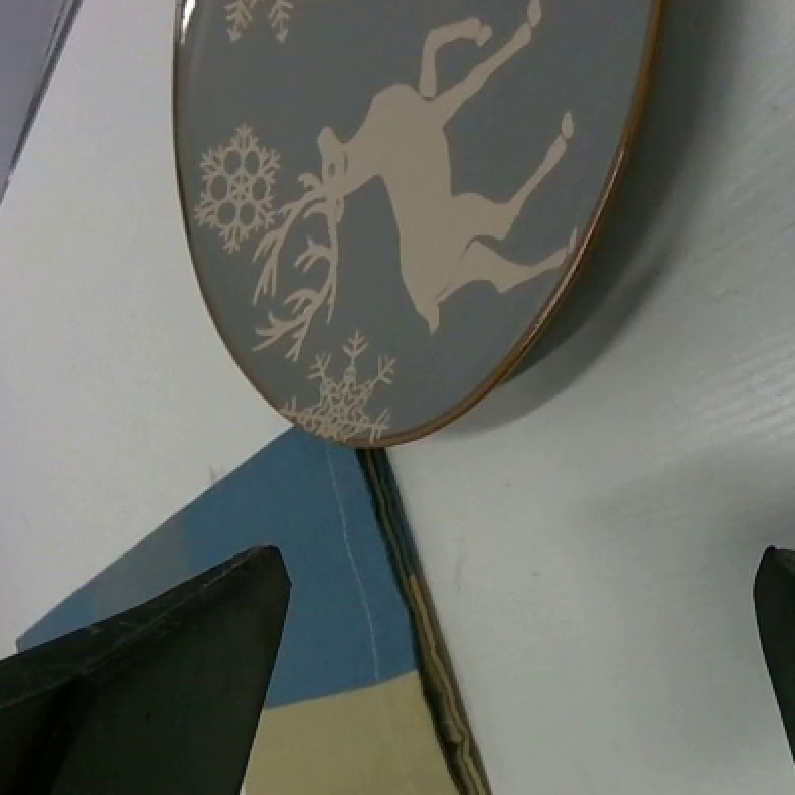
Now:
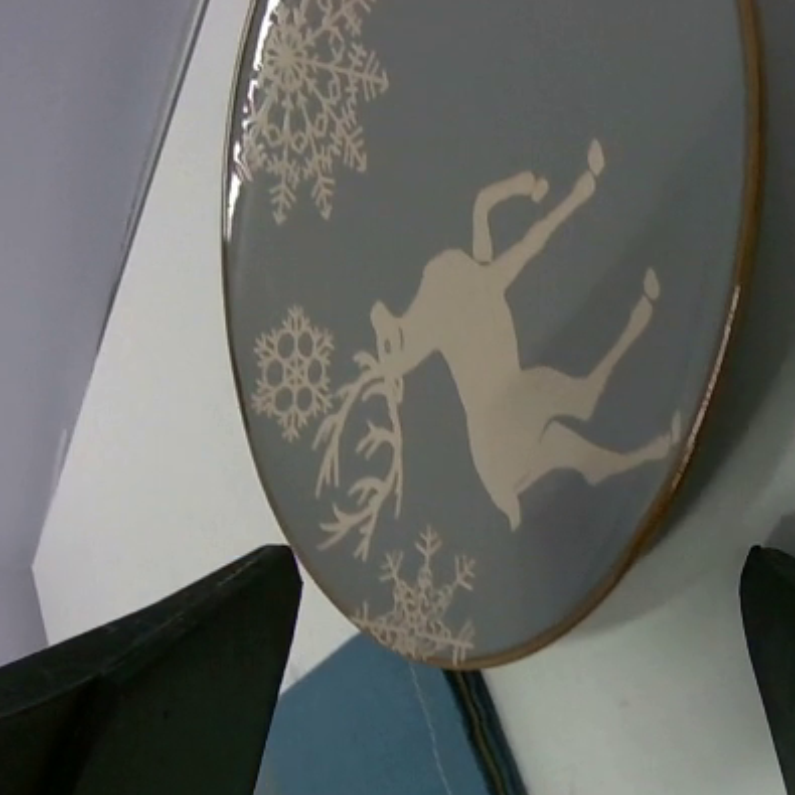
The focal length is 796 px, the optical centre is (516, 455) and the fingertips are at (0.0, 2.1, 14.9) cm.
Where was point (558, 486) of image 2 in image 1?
[473, 295]
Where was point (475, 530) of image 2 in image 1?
[398, 334]
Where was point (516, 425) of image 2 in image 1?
[442, 244]
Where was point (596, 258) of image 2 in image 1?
[525, 101]
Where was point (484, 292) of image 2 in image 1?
[425, 125]
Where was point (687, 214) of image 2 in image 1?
[601, 69]
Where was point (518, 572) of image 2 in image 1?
[432, 367]
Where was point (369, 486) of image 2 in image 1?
[304, 296]
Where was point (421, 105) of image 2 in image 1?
out of view
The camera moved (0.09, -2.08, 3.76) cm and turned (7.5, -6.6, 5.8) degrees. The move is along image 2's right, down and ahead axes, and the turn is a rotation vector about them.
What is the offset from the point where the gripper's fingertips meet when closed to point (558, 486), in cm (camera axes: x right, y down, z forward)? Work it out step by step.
Same point in image 1: (473, 295)
Lens distortion: small
Corrected for the turn = (473, 295) rotated by (-7.5, 6.6, -5.8) degrees = (554, 402)
Disparity in y = 402 - 486 = -84 px
Pixels from centre = 402 - 455 = -53 px
Depth = (focal length × move down - pixels from centre × move ahead) / disparity = (796 × (-2.08) - (-53) × 3.76) / (-84) = (-1655.68 - (-199.28)) / (-84) = -1456.4 / (-84) = 17.3 cm
Right of the camera = (x - centre x) × depth / focal length = (558 - 516) × 17.3 / 796 = 0.9 cm
Down from the camera = (y - centre y) × depth / focal length = (486 - 455) × 17.3 / 796 = 0.7 cm
Offset = (right, down, depth) - fingertips = (0.9, 0.7, 17.3) - (0.0, 2.1, 14.9) = (0.9, -1.4, 2.4) cm
Between the fingers? no
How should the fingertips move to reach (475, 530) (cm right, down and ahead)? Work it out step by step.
Same point in image 1: (398, 334)
Lens distortion: small
Corrected for the turn = (398, 334) rotated by (-7.5, 6.6, -5.8) degrees = (485, 447)
Disparity in y = 447 - 530 = -83 px
Pixels from centre = 447 - 455 = -8 px
Depth = (focal length × move down - pixels from centre × move ahead) / disparity = (796 × (-2.08) - (-8) × 3.76) / (-83) = (-1655.68 - (-30.08)) / (-83) = -1625.6 / (-83) = 19.6 cm
Right of the camera = (x - centre x) × depth / focal length = (475 - 516) × 19.6 / 796 = -1.0 cm
Down from the camera = (y - centre y) × depth / focal length = (530 - 455) × 19.6 / 796 = 1.8 cm
Offset = (right, down, depth) - fingertips = (-1.0, 1.8, 19.6) - (0.0, 2.1, 14.9) = (-1.0, -0.3, 4.7) cm
Between the fingers? no
